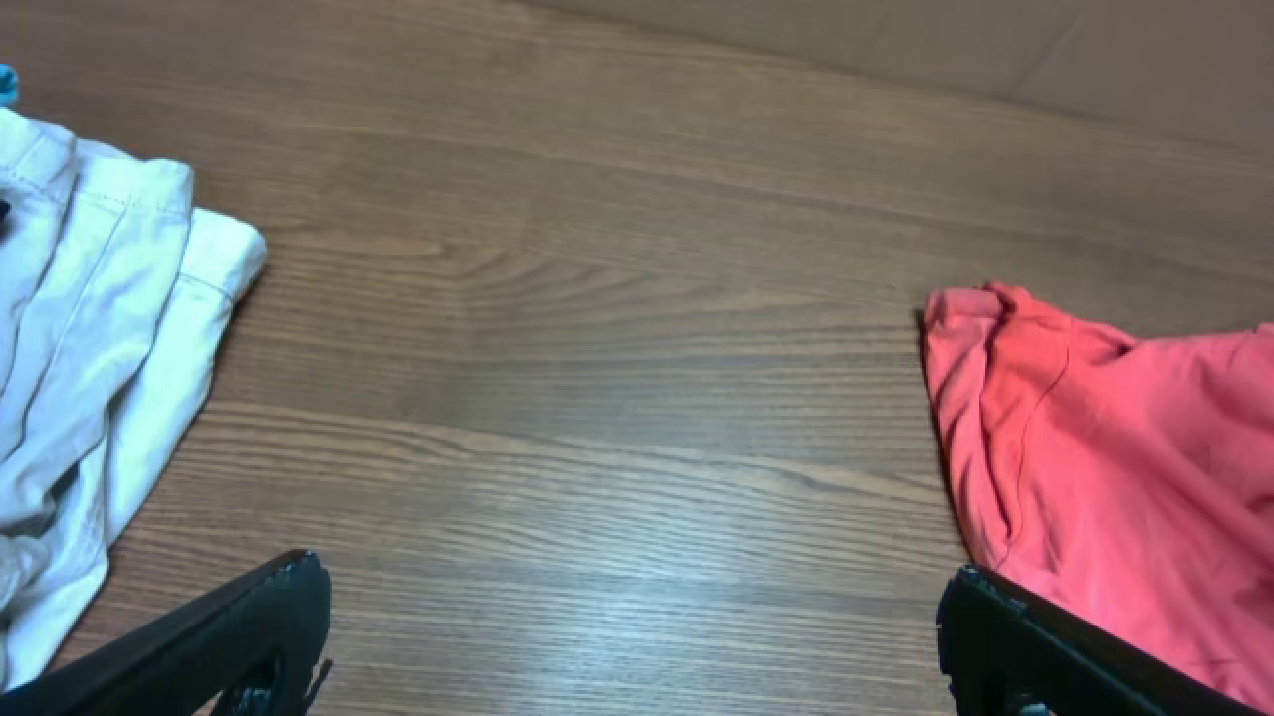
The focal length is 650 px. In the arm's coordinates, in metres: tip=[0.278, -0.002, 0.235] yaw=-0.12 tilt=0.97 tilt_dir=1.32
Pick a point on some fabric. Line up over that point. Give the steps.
Fabric: at (130, 267)
Going straight down, the gripper lands at: (537, 672)
Gap right in the image ~ -0.212 m
Gap up in the image ~ 0.168 m
Image right, in the arm's axes = (cos(yaw), sin(yaw)) = (cos(-0.12), sin(-0.12)) = (0.993, -0.120)
Image up, in the arm's axes = (-sin(yaw), cos(yaw)) = (0.120, 0.993)
Move = gap right * image right + gap up * image up = -0.212 * (0.993, -0.120) + 0.168 * (0.120, 0.993) = (-0.190, 0.192) m
Target = tip + move = (0.278, -0.002) + (-0.190, 0.192) = (0.088, 0.190) m
Distance to move = sqrt((-0.190)**2 + 0.192**2) = 0.270 m
Lined up before moving (within 0.02 m)? 0.270 >= 0.02, so no
